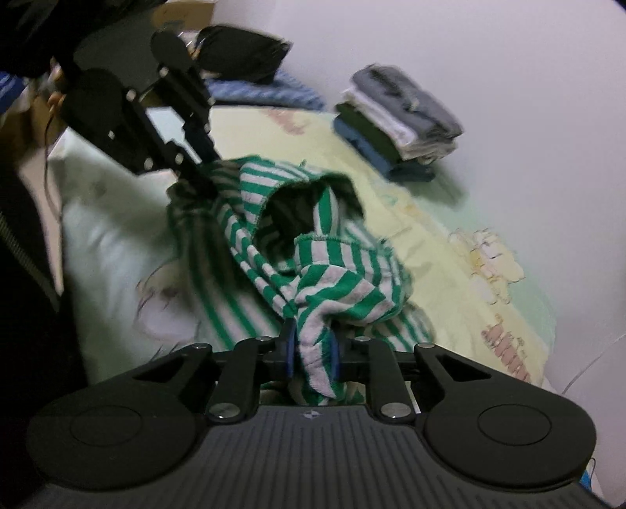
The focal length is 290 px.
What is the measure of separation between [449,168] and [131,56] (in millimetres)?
725

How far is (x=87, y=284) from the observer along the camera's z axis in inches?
8.08

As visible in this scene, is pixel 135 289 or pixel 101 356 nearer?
pixel 101 356

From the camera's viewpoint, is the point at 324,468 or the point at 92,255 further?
the point at 92,255

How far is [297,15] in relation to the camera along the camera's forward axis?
0.870m

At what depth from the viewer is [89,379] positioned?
157 mm

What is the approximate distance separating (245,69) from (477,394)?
2.835 feet

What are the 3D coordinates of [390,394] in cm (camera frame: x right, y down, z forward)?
(1.8, 3.2, 6.1)

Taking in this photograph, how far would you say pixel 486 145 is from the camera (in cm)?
57.8

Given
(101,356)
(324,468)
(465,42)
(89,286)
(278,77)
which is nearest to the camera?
(324,468)

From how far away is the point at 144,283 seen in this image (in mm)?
232

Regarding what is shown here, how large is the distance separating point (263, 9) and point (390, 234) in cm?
129.2

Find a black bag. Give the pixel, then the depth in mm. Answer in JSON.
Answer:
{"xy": [243, 53], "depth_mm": 657}

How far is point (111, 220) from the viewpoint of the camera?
0.259 meters

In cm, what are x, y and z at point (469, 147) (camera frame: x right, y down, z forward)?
(38.7, -26.8, 61.3)

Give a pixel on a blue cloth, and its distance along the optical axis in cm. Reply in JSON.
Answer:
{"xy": [270, 94], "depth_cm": 71.4}

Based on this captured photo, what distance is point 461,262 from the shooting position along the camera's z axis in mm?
452

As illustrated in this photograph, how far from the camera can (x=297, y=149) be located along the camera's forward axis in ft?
1.655

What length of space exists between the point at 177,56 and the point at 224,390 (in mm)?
233
